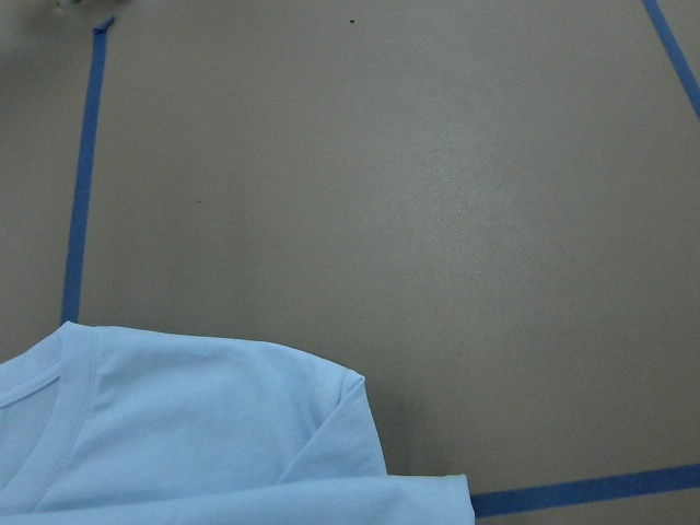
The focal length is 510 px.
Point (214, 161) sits 33 cm from the camera.
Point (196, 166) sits 32 cm from the camera.
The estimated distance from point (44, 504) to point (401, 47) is 35 cm.
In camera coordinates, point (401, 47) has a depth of 36 cm.
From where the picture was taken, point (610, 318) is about 27 cm away.
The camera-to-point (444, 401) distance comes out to 26 cm.
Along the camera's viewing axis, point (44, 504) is 25 cm out.
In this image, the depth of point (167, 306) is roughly 29 cm.
